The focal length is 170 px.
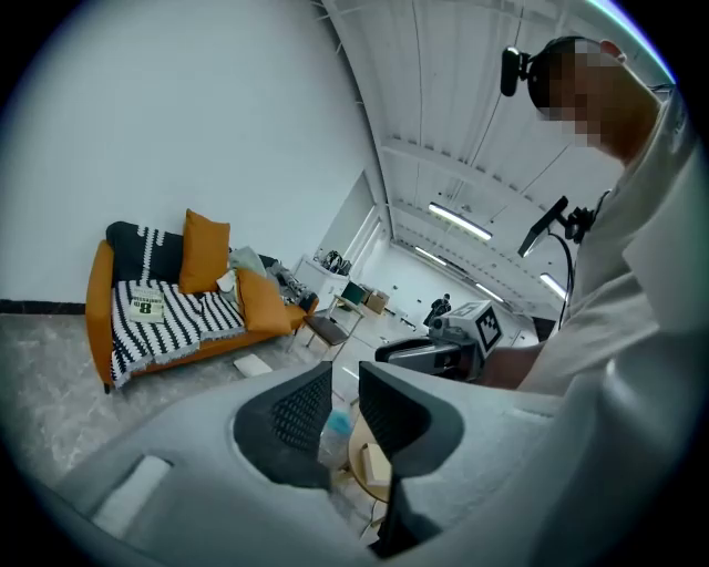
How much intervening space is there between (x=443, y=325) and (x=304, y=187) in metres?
1.878

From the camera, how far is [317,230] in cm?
225.2

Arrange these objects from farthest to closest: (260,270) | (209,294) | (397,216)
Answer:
(397,216), (260,270), (209,294)

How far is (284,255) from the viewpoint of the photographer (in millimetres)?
1908

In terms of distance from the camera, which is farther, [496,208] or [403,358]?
[496,208]

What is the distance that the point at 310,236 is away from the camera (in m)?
2.195

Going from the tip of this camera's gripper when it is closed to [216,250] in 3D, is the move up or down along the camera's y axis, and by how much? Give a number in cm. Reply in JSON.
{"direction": "up", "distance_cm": 26.9}

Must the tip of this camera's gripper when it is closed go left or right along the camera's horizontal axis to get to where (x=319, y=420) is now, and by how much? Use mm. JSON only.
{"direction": "left", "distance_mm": 30}

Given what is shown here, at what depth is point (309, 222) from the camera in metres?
2.013

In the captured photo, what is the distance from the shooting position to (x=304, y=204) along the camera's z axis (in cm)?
175.8

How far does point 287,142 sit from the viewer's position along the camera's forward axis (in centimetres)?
113.4

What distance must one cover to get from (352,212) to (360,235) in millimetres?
978

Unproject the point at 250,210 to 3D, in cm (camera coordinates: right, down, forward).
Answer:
(-88.1, -60.9, 123.8)

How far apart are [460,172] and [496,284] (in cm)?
445.8

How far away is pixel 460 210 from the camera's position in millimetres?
2746

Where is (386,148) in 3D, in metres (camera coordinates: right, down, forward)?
(0.472, -1.958, 2.053)

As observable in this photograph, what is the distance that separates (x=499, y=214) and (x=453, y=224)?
119.3 cm

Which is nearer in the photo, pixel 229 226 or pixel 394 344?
pixel 394 344

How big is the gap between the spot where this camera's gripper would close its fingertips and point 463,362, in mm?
160

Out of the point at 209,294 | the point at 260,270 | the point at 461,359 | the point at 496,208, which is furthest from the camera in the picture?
the point at 496,208

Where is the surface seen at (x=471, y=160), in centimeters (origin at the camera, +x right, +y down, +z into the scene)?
(150.3, -156.5, 159.3)

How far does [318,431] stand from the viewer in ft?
0.275

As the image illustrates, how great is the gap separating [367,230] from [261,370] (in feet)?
12.861

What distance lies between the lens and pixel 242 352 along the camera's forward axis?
111.2 cm

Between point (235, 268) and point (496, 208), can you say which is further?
point (496, 208)

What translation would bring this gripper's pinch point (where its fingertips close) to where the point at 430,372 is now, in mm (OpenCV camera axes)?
(87, 60, 72)

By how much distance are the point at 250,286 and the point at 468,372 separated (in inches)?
48.95
